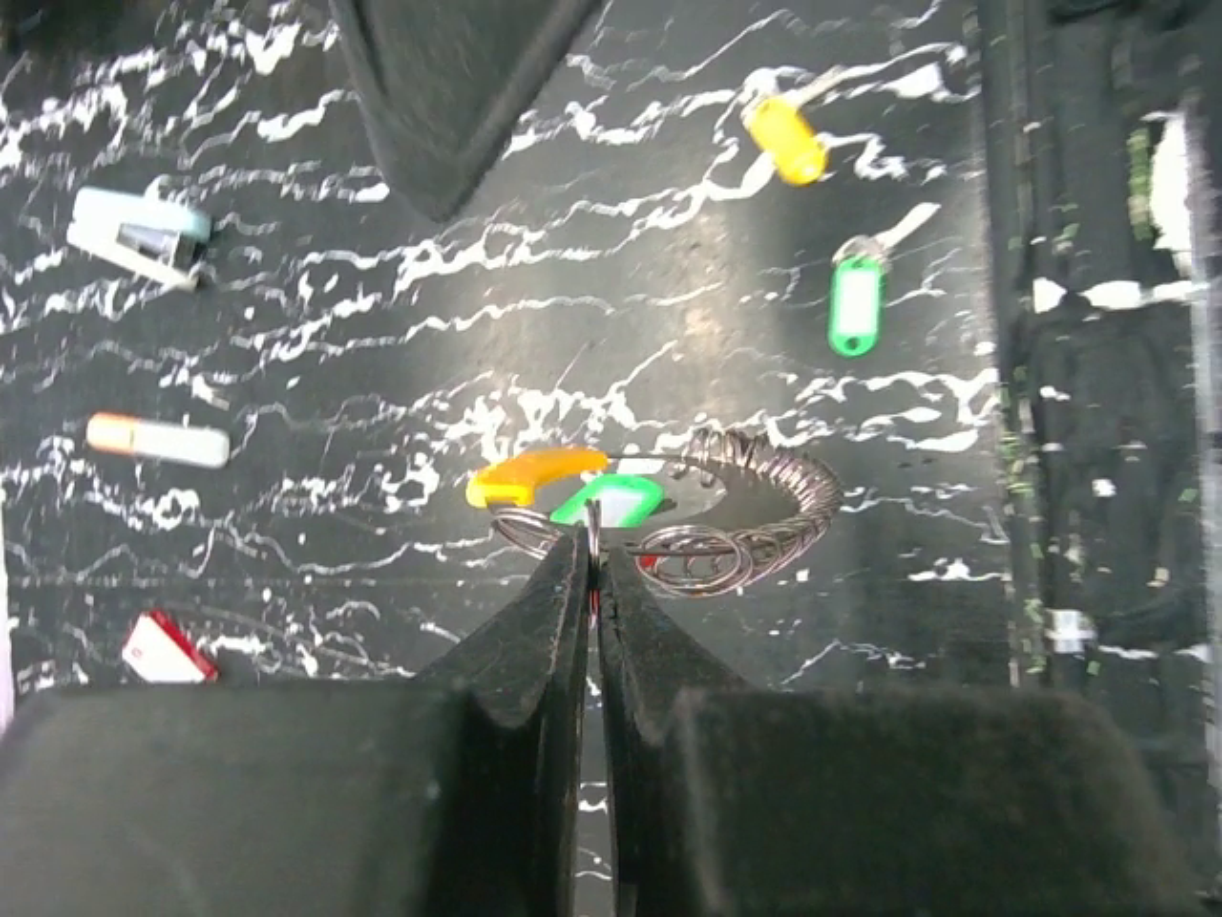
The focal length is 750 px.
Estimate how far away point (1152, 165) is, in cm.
33.6
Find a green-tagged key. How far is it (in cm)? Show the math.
Position in the image: (860, 276)
Edge pixels: (853, 356), (859, 255)
Apparent size = √((859 - 853)² + (356 - 255)²) = 101 px
Physical size ≈ 5.0 cm
Distance from the camera = focal length · physical size / apparent size = 750 · 5.0 / 101 = 37.1 cm
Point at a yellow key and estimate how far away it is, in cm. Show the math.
Position in the image: (778, 125)
Edge pixels: (760, 102), (814, 178)
Apparent size = √((814 - 760)² + (178 - 102)²) = 93 px
Physical size ≈ 4.9 cm
Distance from the camera = focal length · physical size / apparent size = 750 · 4.9 / 93 = 39.5 cm
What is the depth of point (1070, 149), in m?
0.35
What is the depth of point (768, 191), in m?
0.39
